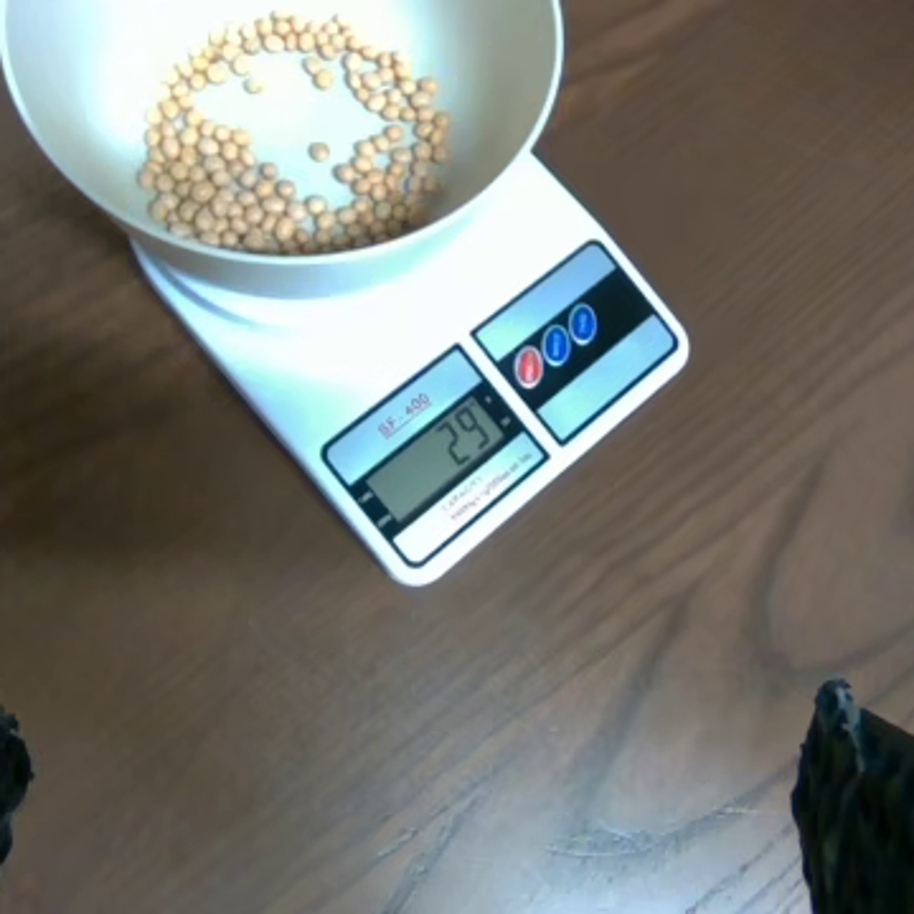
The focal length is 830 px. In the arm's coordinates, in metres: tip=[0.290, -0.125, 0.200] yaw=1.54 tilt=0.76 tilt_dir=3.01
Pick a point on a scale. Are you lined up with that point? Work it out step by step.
Scale: at (443, 382)
Where the gripper would land, going straight down: (359, 722)
Error right in the picture: about 0.027 m
Error up in the picture: about 0.120 m
Picture right, in the arm's axes = (cos(yaw), sin(yaw)) = (cos(1.54), sin(1.54)) = (0.031, 1.000)
Picture up, in the arm's axes = (-sin(yaw), cos(yaw)) = (-1.000, 0.031)
Move = error right * picture right + error up * picture up = 0.027 * (0.031, 1.000) + 0.120 * (-1.000, 0.031) = (-0.119, 0.031) m
Target = tip + move = (0.290, -0.125) + (-0.119, 0.031) = (0.171, -0.094) m
Distance to move = sqrt((-0.119)^2 + 0.031^2) = 0.123 m
Lined up (within 0.02 m)? 0.123 >= 0.02, so no
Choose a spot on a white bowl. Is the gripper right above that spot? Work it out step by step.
White bowl: at (92, 52)
Where the gripper would land, going straight down: (359, 722)
Error right in the picture: about -0.097 m
Error up in the picture: about 0.212 m
Picture right, in the arm's axes = (cos(yaw), sin(yaw)) = (cos(1.54), sin(1.54)) = (0.031, 1.000)
Picture up, in the arm's axes = (-sin(yaw), cos(yaw)) = (-1.000, 0.031)
Move = error right * picture right + error up * picture up = -0.097 * (0.031, 1.000) + 0.212 * (-1.000, 0.031) = (-0.215, -0.090) m
Target = tip + move = (0.290, -0.125) + (-0.215, -0.090) = (0.075, -0.215) m
Distance to move = sqrt((-0.215)^2 + (-0.090)^2) = 0.233 m
Lined up (within 0.02 m)? 0.233 >= 0.02, so no
